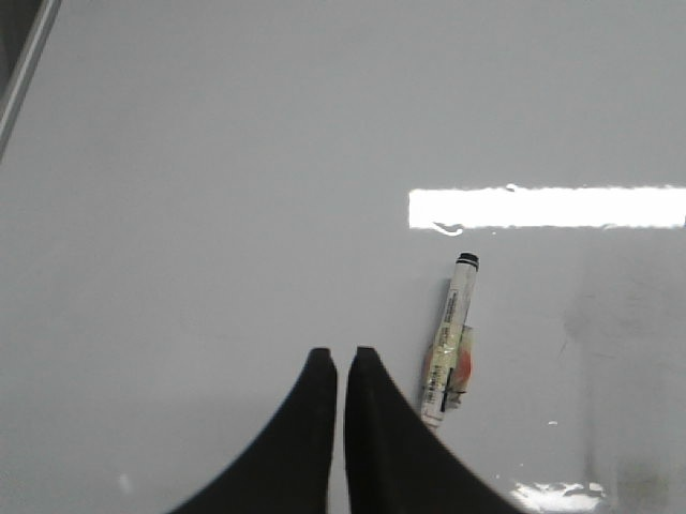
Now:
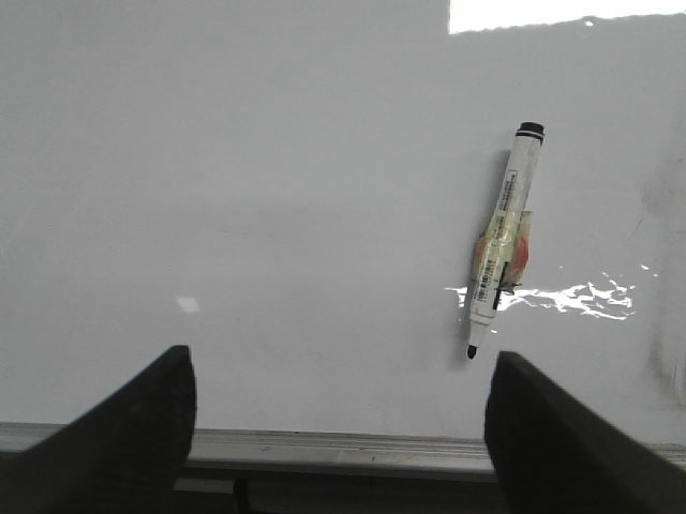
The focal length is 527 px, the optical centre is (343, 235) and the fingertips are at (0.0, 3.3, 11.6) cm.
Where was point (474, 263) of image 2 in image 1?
[424, 372]
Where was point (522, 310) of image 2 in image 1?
[469, 416]
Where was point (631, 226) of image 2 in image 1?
[558, 347]
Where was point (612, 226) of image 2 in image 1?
[541, 346]
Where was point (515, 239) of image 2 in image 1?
[458, 348]
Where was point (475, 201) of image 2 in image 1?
[424, 319]
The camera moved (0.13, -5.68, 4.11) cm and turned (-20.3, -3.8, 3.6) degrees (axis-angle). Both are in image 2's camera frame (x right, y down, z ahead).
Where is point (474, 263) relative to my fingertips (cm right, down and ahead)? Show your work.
Same point in image 1: (424, 372)
Lens distortion: small
Corrected for the turn = (424, 372) rotated by (20.3, 3.8, -3.6) degrees = (460, 176)
Disparity in y = 176 - 263 = -87 px
Pixels from centre = 176 - 235 = -59 px
Depth = (focal length * move down - pixels from centre * move ahead) / disparity = (527 * (-5.68) - (-59) * 4.11) / (-87) = (-2993.36 - (-242.49)) / (-87) = -2750.87 / (-87) = 31.6 cm
Right of the camera = (x - centre x) * depth / focal length = (474 - 343) * 31.6 / 527 = 7.9 cm
Down from the camera = (y - centre y) * depth / focal length = (263 - 235) * 31.6 / 527 = 1.7 cm
Offset = (right, down, depth) - fingertips = (7.9, 1.7, 31.6) - (0.0, 3.3, 11.6) = (7.9, -1.6, 20.0) cm
Between the fingers? no
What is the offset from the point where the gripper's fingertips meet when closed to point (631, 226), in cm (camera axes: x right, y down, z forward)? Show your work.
Same point in image 1: (558, 347)
Lens distortion: small
Corrected for the turn = (558, 347) rotated by (20.3, 3.8, -3.6) degrees = (599, 143)
Disparity in y = 143 - 226 = -83 px
Pixels from centre = 143 - 235 = -92 px
Depth = (focal length * move down - pixels from centre * move ahead) / disparity = (527 * (-5.68) - (-92) * 4.11) / (-83) = (-2993.36 - (-378.12)) / (-83) = -2615.24 / (-83) = 31.5 cm
Right of the camera ≈ 17.1 cm
Down from the camera ≈ -0.5 cm
Offset = (right, down, depth) - fingertips = (17.1, -0.5, 31.5) - (0.0, 3.3, 11.6) = (17.1, -3.8, 19.9) cm
Between the fingers? no
